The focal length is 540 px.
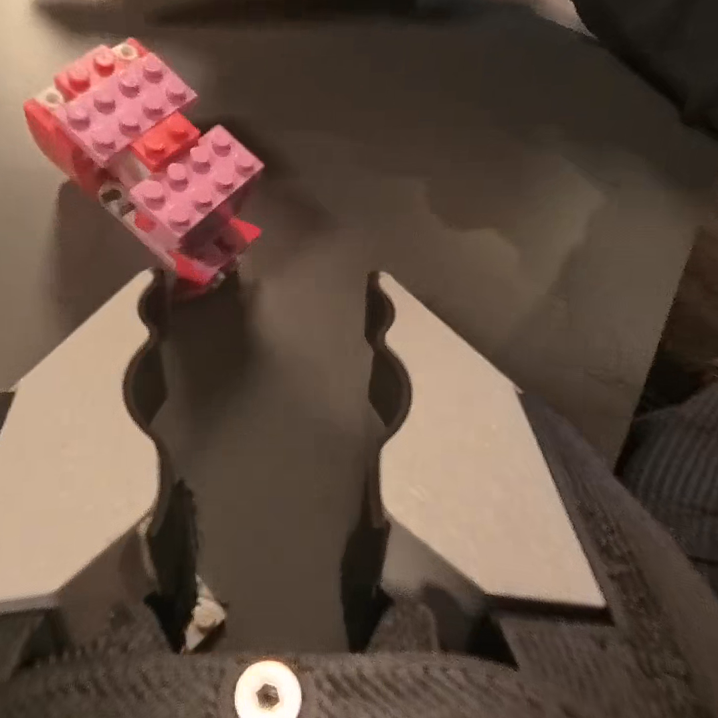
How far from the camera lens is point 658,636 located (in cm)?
6.7

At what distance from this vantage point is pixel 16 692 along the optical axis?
0.156 ft

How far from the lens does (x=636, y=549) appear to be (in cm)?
7.6

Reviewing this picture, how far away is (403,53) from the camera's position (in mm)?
220

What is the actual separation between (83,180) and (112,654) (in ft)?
0.38

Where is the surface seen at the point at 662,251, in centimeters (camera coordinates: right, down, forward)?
(12.5, -4.7, 25.2)

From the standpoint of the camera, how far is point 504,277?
0.21 m

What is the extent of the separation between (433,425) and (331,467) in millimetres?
76

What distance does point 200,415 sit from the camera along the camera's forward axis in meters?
0.15

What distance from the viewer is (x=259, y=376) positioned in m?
0.16

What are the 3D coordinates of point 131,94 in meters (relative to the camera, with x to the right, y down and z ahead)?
(-0.055, -0.064, 0.119)

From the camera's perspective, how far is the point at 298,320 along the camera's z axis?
16.8cm

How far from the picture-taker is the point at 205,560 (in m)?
0.14

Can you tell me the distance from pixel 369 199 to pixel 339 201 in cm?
1.2

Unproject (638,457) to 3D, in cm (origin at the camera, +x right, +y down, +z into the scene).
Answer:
(10.4, 3.7, 23.0)
